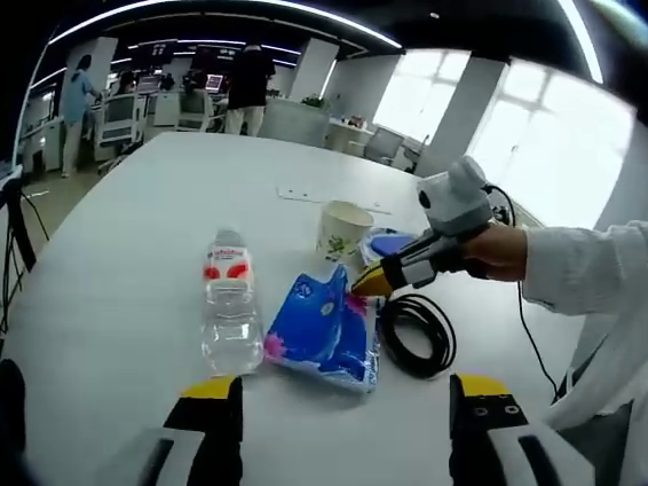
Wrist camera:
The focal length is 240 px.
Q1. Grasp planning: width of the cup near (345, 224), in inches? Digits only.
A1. 2.3

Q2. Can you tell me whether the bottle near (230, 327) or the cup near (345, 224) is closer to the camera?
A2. bottle

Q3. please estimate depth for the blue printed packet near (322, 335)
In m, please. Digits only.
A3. 0.224

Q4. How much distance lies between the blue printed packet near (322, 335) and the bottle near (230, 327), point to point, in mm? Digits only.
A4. 87

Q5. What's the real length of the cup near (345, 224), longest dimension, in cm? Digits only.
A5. 8.9

